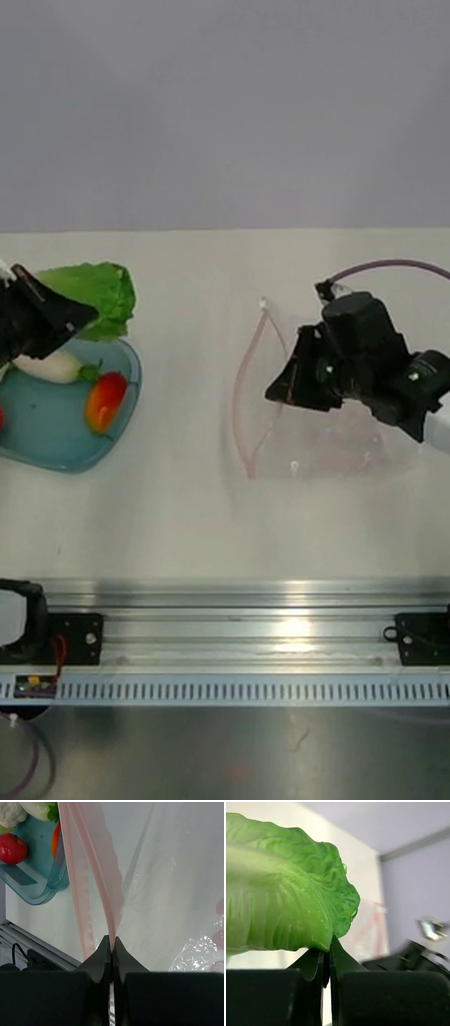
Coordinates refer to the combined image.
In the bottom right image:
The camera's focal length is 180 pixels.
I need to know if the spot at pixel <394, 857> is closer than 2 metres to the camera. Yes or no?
Yes.
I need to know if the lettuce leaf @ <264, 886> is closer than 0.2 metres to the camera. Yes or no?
Yes.
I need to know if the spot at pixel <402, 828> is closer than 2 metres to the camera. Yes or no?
Yes.
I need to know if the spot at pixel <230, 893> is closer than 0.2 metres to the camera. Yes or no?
Yes.
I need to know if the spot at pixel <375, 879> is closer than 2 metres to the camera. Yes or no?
Yes.
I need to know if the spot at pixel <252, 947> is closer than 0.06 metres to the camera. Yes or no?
No.
